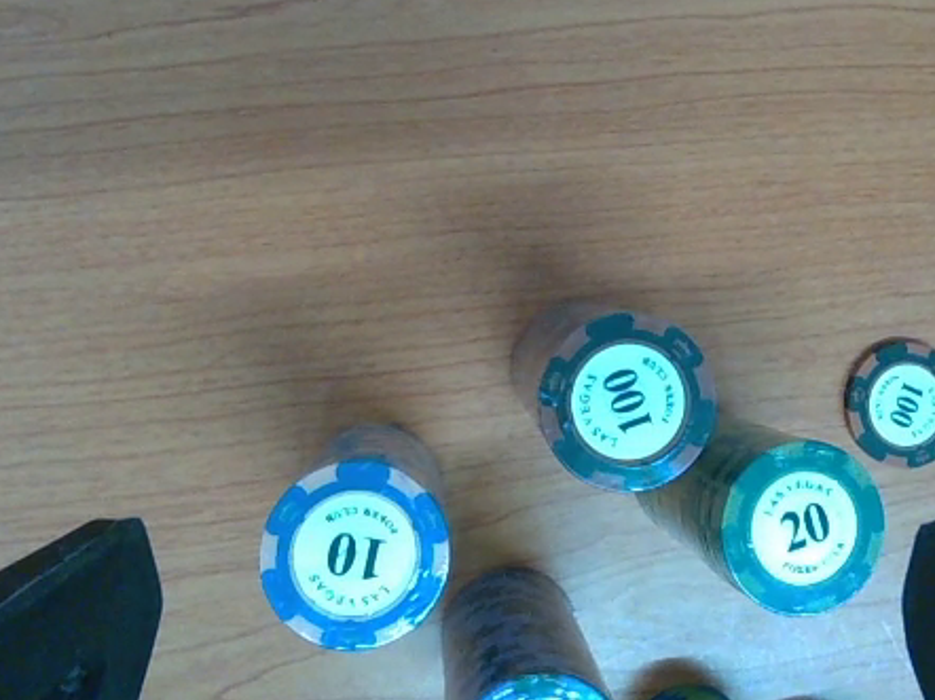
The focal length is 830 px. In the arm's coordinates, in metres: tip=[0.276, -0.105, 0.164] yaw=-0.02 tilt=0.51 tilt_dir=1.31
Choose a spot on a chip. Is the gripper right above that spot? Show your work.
Chip: pixel (356, 533)
Where the gripper would land: (463, 418)
Gap right in the image ≈ -0.027 m
Gap up in the image ≈ -0.016 m
Image right, in the arm's axes = (cos(yaw), sin(yaw)) = (cos(-0.02), sin(-0.02)) = (1.000, -0.020)
Image up, in the arm's axes = (-sin(yaw), cos(yaw)) = (0.020, 1.000)
Move = gap right · image right + gap up · image up = -0.027 · (1.000, -0.020) + (-0.016) · (0.020, 1.000) = (-0.027, -0.015) m
New position = tip + move = (0.276, -0.105) + (-0.027, -0.015) = (0.249, -0.120) m
Length of the move = √((-0.027)² + (-0.015)²) = 0.031 m
Lined up (within 0.02 m)? 0.031 ≥ 0.02, so no
